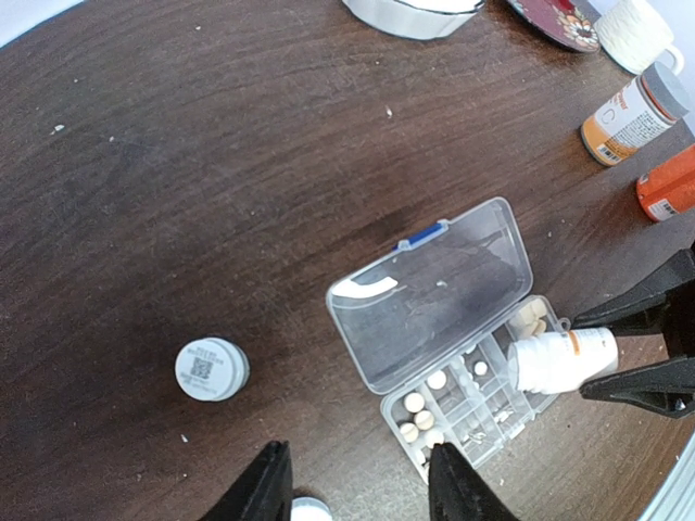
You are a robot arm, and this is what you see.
1. Relative to the fingertips, is the white bottle located at 551,363 or the small bottle located at 653,102 nearer? Answer in a sentence.
It's the white bottle that's closer.
2. Work out how far the gripper fingertips are from the white cap located at 213,368. Answer in a sentence.
The white cap located at 213,368 is 7.7 centimeters away.
